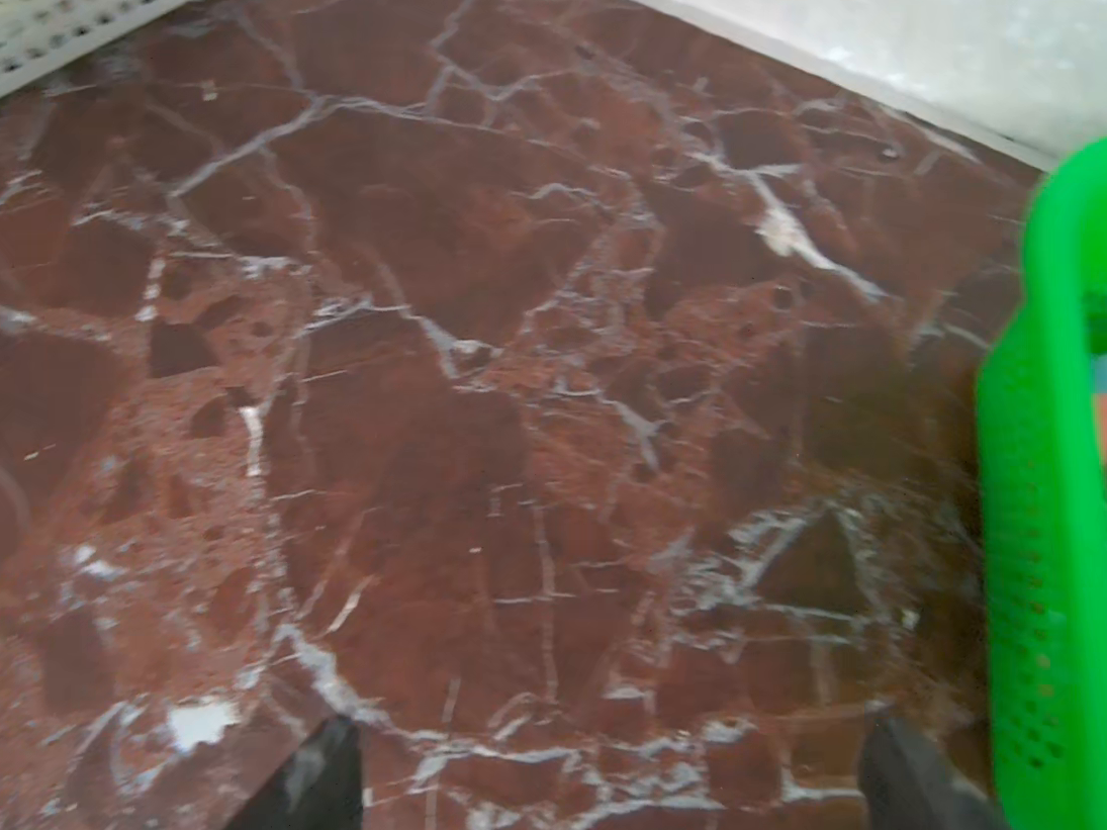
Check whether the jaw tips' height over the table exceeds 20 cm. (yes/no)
no
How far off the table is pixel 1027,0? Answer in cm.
4.8 cm
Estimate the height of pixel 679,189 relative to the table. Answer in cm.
0.0 cm
